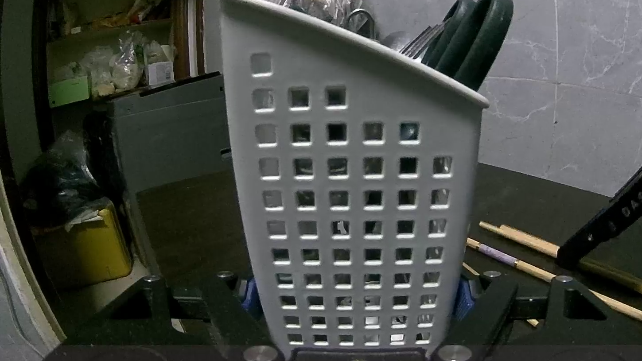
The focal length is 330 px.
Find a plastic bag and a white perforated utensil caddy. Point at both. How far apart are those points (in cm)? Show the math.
Plastic bag: at (129, 62), depth: about 142.9 cm
White perforated utensil caddy: at (355, 144), depth: about 8.6 cm
Gap across the image: about 142.7 cm
Depth gap = 142.9 - 8.6 = 134.3 cm
Distance = sqrt(gap across the image^2 + depth gap^2) = sqrt(142.7^2 + 134.3^2) = 196.0 cm
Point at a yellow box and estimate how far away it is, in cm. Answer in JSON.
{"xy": [87, 254], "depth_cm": 112.9}
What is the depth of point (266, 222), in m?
0.09
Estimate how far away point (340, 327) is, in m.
0.11
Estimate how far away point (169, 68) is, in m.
1.53
